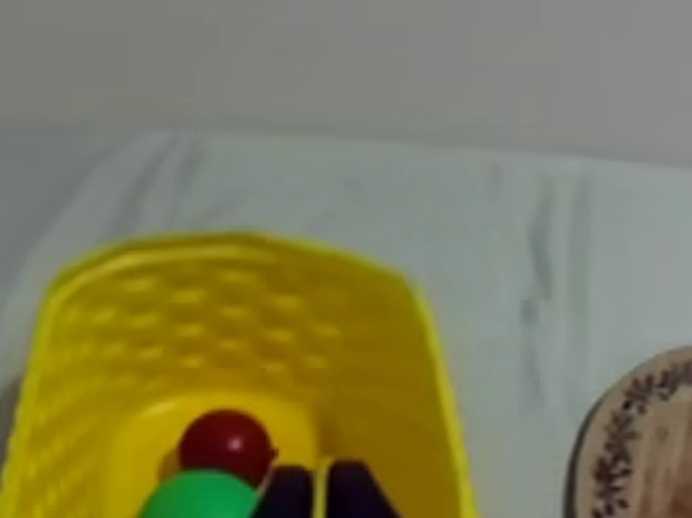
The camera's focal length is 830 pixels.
(1) What's the camera's distance to the spot at (401, 131), in cm? Leave out the unit.
Solution: 74.1
(2) How much depth separates the spot at (489, 495) from the spot at (1, 35), in cm? Leave out the unit.
Solution: 23.0
(3) Which one is more in the foreground, the spot at (521, 334) or the spot at (157, 101)?
Solution: spot at (521, 334)
(4) What's the depth to the spot at (11, 474), in cm? Leave out the unit.
Solution: 32.2
(5) At what distance from the camera does the spot at (468, 41) appear, in cm? Leave out the unit.
Solution: 69.1
(6) distance the spot at (401, 131) and the spot at (489, 495)
In cm, please. Leave out the unit.
Solution: 38.1
